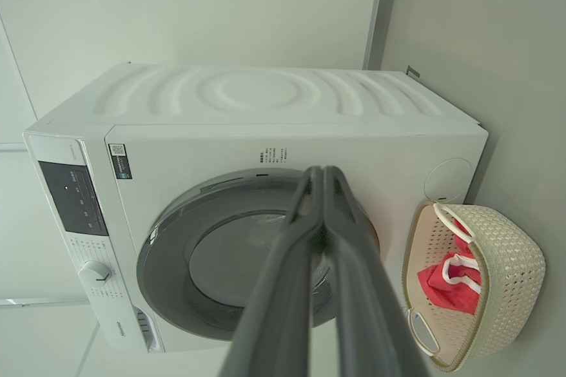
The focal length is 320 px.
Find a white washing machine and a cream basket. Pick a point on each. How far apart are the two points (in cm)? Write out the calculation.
White washing machine: pixel (175, 149), depth ≈ 52.3 cm
Cream basket: pixel (445, 343), depth ≈ 63.1 cm
Gap in the image plane ≈ 63.0 cm
Depth gap = 63.1 − 52.3 = 10.8 cm
Straight-line distance = √(gap in the image plane² + depth gap²) = √(63.0² + 10.8²) = 63.9 cm
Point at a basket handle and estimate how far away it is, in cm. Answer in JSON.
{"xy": [442, 209], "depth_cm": 57.1}
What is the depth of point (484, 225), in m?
0.515
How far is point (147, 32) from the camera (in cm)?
98.4
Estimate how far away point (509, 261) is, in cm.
48.3
